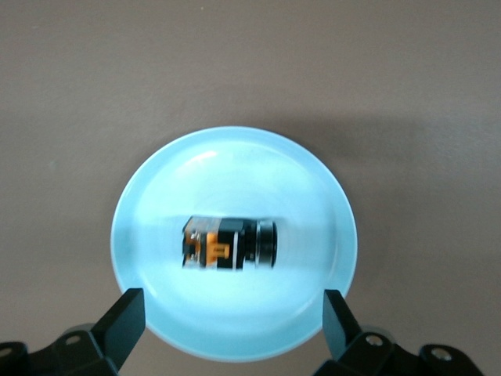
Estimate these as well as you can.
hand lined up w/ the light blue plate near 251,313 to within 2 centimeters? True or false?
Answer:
False
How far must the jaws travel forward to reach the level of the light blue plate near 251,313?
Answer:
Around 8.5 centimeters forward.
